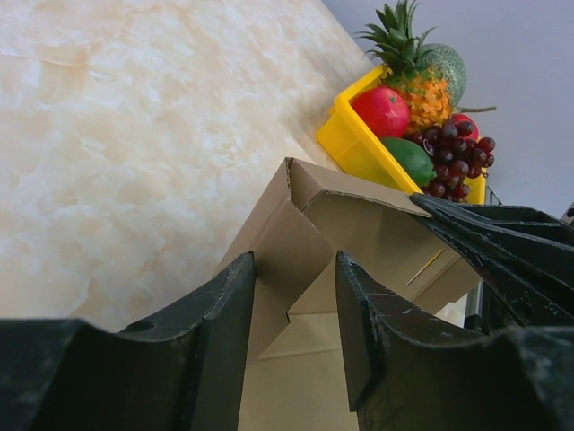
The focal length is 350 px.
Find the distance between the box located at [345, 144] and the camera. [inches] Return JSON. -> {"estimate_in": 15.5}
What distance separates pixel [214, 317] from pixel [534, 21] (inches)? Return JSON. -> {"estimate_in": 29.3}
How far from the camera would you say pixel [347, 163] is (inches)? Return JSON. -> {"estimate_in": 16.1}
